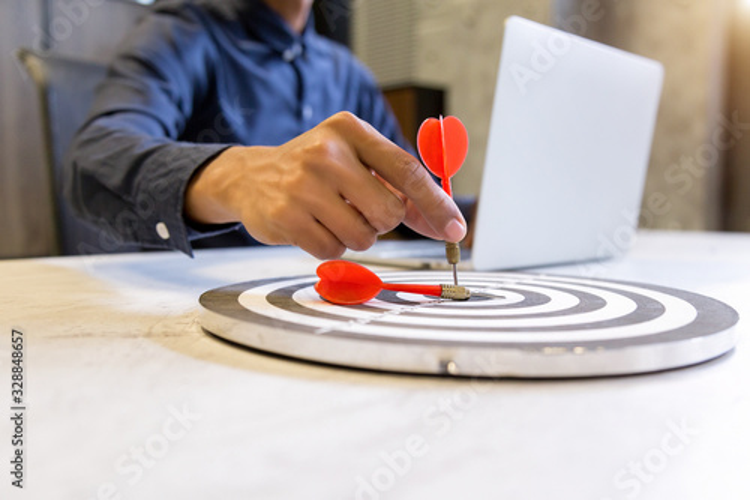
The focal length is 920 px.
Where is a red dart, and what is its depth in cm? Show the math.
Position in the image: (369, 284)
Endpoints: (320, 280), (468, 295)
Size in the image = √((468 - 320)² + (295 - 280)²) = 149 px
Real size ≈ 8.6 cm
Depth = focal length × real size / size in the image = 920 × 8.6 / 149 = 53.1 cm
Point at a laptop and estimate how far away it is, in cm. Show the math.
Position in the image: (555, 155)
Endpoints: (480, 269), (621, 53)
Size in the image = √((621 - 480)² + (269 - 53)²) = 258 px
Real size ≈ 20.8 cm
Depth = focal length × real size / size in the image = 920 × 20.8 / 258 = 74.2 cm
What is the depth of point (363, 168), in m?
0.55
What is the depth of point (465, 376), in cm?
43.3
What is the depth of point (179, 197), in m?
0.68
